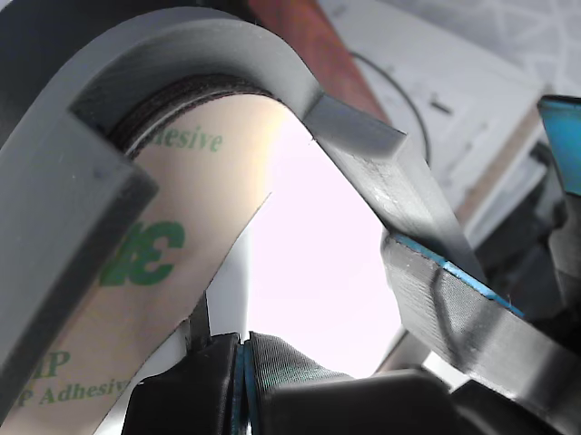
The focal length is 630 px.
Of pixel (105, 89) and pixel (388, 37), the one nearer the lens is pixel (105, 89).
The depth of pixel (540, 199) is 1952 millimetres.
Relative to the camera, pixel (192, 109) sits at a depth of 91 millimetres.
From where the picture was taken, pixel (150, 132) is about 89 millimetres away.
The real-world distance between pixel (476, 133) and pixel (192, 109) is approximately 1604 millimetres.
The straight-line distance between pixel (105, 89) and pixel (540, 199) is 2045 millimetres.
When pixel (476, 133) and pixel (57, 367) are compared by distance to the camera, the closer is pixel (57, 367).
